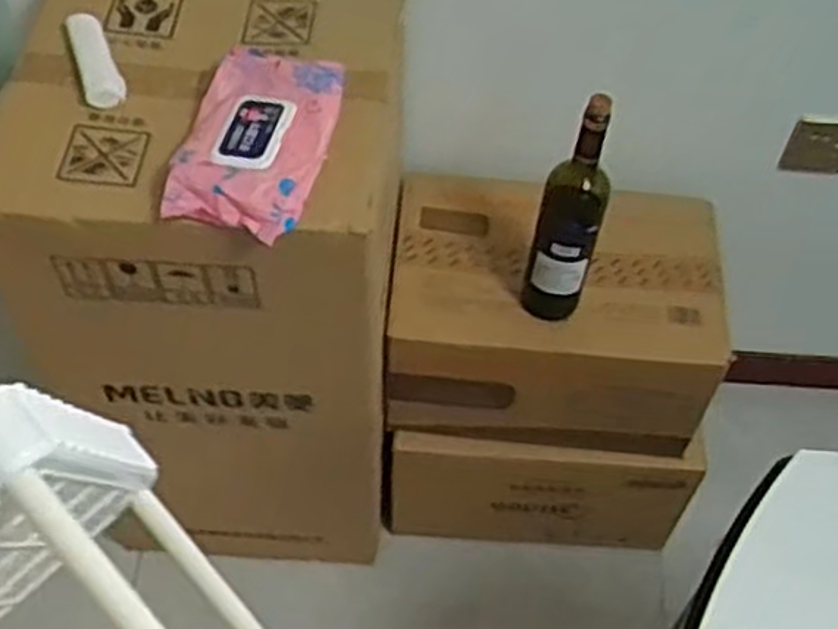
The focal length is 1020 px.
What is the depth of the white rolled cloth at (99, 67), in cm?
104.6
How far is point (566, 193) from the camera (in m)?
1.117
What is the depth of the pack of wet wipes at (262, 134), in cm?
97.3
